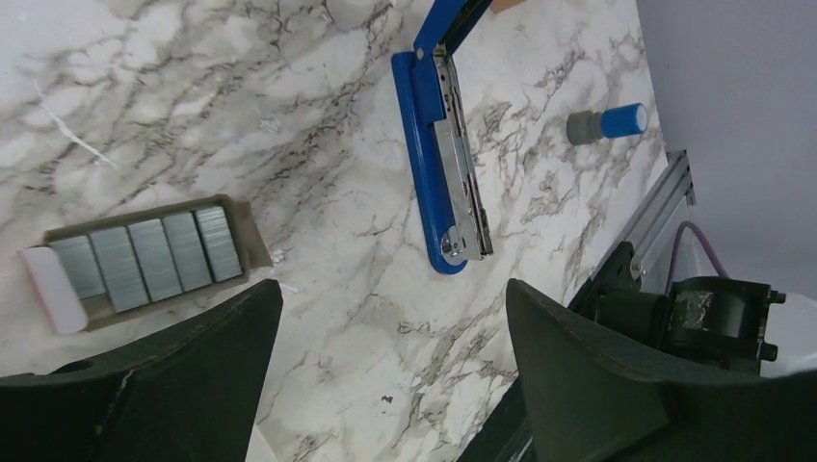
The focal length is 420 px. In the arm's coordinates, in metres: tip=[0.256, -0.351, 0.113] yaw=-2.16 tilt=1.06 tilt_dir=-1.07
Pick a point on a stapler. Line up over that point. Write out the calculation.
Stapler: pixel (452, 212)
Spot straight below the gripper: (280, 272)
Error right in the image ≈ 0.119 m
Error up in the image ≈ 0.038 m
Image right, in the arm's axes = (cos(yaw), sin(yaw)) = (cos(-2.16), sin(-2.16)) = (-0.556, -0.831)
Image up, in the arm's axes = (-sin(yaw), cos(yaw)) = (0.831, -0.556)
Move = error right · image right + error up · image up = 0.119 · (-0.556, -0.831) + 0.038 · (0.831, -0.556) = (-0.035, -0.120) m
Target = tip + move = (0.256, -0.351) + (-0.035, -0.120) = (0.221, -0.471) m
Length of the move = √((-0.035)² + (-0.120)²) = 0.125 m
Already lined up (within 0.02 m)? 0.125 ≥ 0.02, so no
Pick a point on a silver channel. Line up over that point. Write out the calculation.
Silver channel: pixel (472, 245)
Spot straight below the gripper: (280, 272)
Error right in the image ≈ 0.117 m
Error up in the image ≈ 0.014 m
Image right, in the arm's axes = (cos(yaw), sin(yaw)) = (cos(-2.16), sin(-2.16)) = (-0.556, -0.831)
Image up, in the arm's axes = (-sin(yaw), cos(yaw)) = (0.831, -0.556)
Move = error right · image right + error up · image up = 0.117 · (-0.556, -0.831) + 0.014 · (0.831, -0.556) = (-0.053, -0.105) m
Target = tip + move = (0.256, -0.351) + (-0.053, -0.105) = (0.203, -0.456) m
Length of the move = √((-0.053)² + (-0.105)²) = 0.118 m
Already lined up (within 0.02 m)? 0.118 ≥ 0.02, so no
